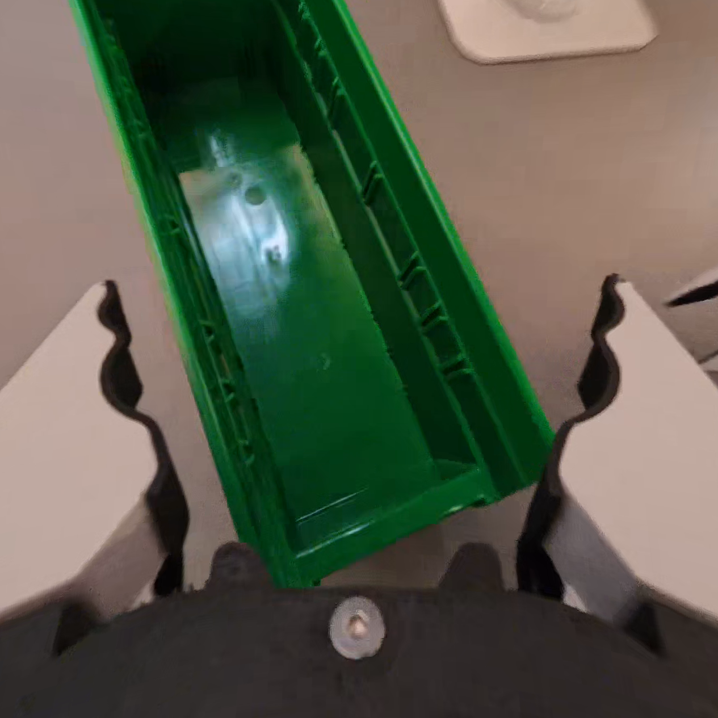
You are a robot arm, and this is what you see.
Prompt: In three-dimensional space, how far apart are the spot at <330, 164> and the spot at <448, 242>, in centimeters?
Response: 12.4 centimeters

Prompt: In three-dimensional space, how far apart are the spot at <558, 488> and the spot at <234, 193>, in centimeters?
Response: 29.3 centimeters

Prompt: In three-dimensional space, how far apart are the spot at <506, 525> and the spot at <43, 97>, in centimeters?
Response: 47.3 centimeters

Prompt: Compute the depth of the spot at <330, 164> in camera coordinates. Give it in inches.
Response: 11.0 inches

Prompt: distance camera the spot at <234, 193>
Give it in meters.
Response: 0.304 meters

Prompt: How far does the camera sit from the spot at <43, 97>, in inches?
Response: 13.3 inches

